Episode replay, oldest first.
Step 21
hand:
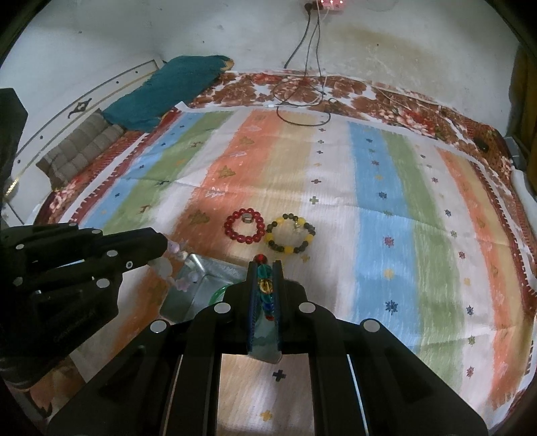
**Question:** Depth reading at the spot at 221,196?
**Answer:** Roughly 39.0 cm.

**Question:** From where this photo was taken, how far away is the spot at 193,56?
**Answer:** Roughly 80.6 cm.

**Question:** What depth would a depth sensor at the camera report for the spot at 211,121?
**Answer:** Roughly 61.5 cm.

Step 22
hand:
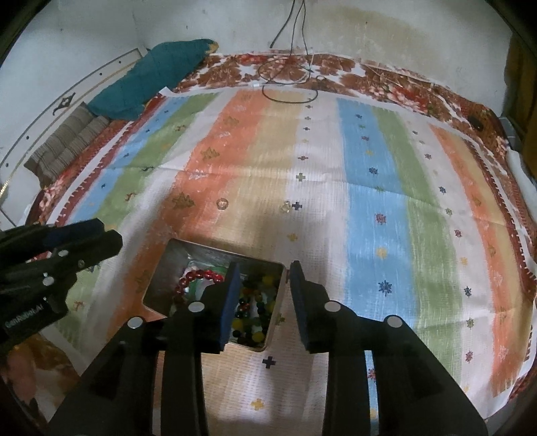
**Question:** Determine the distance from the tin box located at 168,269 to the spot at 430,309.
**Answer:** Roughly 36.5 cm.

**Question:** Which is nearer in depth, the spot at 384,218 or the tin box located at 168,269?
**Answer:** The tin box located at 168,269.

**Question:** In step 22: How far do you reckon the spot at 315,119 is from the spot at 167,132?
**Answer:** Roughly 39.4 cm.

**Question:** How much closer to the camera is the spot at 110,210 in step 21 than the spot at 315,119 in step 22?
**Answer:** 8.4 cm.

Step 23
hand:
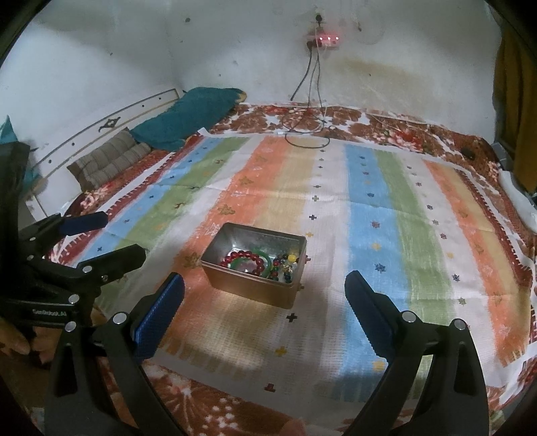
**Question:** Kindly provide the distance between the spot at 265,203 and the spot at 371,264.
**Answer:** Roughly 27.1 cm.

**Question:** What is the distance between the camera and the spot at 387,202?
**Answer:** Roughly 45.4 cm.

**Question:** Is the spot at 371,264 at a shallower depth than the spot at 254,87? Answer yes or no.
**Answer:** Yes.

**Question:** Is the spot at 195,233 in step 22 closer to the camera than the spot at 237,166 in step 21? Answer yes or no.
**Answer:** Yes.

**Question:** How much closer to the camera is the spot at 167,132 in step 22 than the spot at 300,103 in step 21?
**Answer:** 18.9 cm.

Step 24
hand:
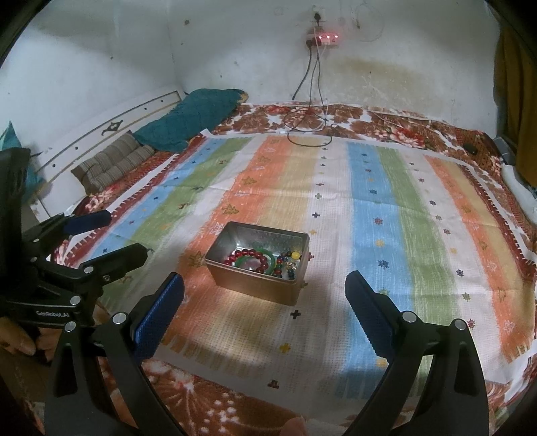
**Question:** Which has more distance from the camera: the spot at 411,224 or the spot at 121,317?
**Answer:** The spot at 411,224.

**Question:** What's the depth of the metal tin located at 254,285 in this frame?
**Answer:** Roughly 28.5 cm.

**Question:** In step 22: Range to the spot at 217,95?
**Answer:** Roughly 58.2 cm.

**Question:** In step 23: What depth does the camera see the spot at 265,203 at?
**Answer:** Roughly 48.5 cm.

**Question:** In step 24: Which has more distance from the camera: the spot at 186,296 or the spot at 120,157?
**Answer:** The spot at 120,157.

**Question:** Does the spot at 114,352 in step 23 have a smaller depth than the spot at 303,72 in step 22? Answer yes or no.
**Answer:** Yes.

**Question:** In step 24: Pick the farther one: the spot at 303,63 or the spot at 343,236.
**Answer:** The spot at 303,63.

